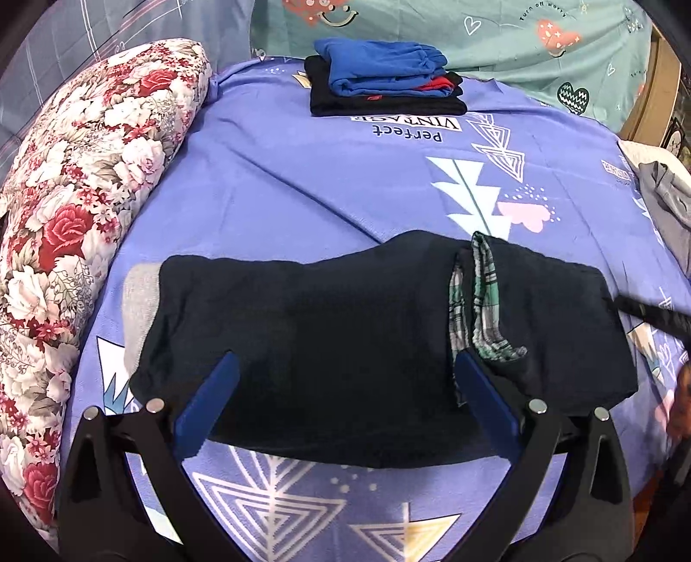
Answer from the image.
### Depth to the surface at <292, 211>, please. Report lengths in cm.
It's about 26.7 cm away.

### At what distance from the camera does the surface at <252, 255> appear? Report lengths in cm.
About 24.0 cm.

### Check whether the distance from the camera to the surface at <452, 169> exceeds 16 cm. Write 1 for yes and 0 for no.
1

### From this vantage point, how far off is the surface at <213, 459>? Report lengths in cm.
The depth is 13.6 cm.

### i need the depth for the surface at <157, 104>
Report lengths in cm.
Around 25.3 cm.

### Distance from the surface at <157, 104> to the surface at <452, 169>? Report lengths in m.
Approximately 0.429 m.

